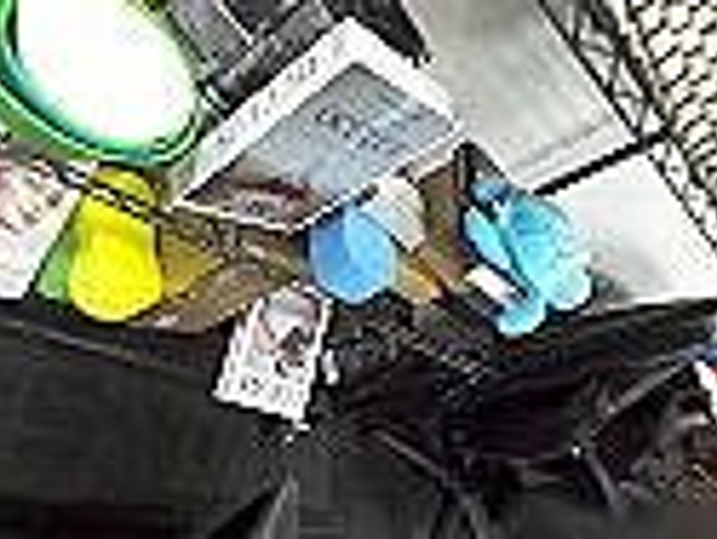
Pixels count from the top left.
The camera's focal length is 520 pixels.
1. What's the spatial distance between the green bowl at column 71, row 71 and the blue plush at column 530, row 260?
[A] 1023 mm
[B] 549 mm
[C] 1907 mm
B
2. So how far away from us is the blue plush at column 530, row 260 in this picture?
[A] 679 mm
[B] 331 mm
A
3. Tell me the distance between the camera and the green bowl at column 71, row 71.
[A] 421 mm
[B] 892 mm
A
4. Looking at this photo, what's the depth of pixel column 88, row 54?
[A] 257 mm
[B] 432 mm
B
